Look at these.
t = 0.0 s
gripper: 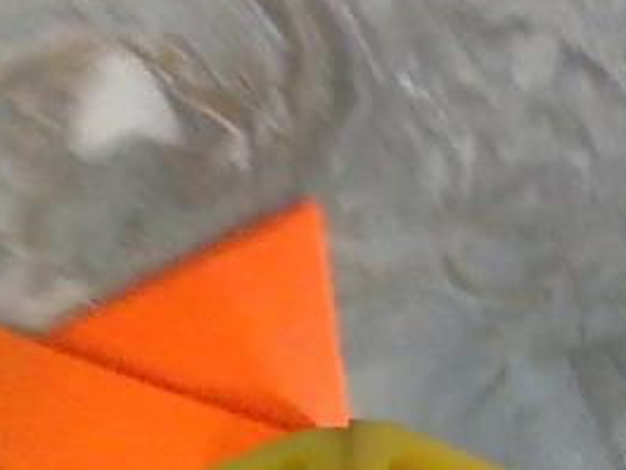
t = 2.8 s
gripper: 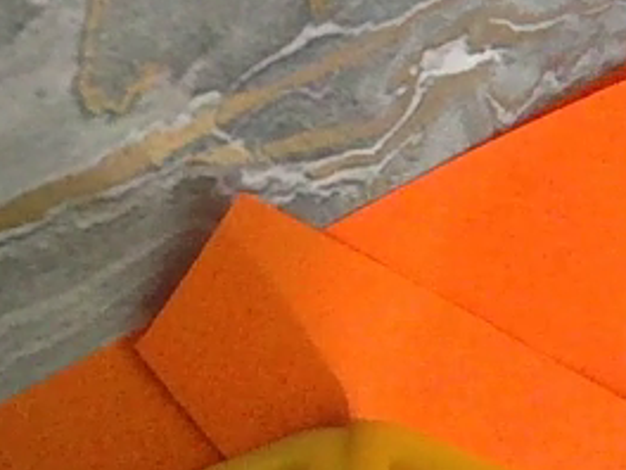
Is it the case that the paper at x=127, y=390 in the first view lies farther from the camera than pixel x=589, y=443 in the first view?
No
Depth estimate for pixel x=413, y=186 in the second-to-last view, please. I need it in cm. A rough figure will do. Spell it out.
Twenty-two centimetres
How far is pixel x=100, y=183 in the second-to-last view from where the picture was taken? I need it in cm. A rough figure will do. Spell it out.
Sixteen centimetres
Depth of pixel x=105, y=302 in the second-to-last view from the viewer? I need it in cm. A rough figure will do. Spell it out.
Seventeen centimetres
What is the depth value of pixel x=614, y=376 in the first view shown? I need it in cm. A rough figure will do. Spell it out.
Twenty-one centimetres
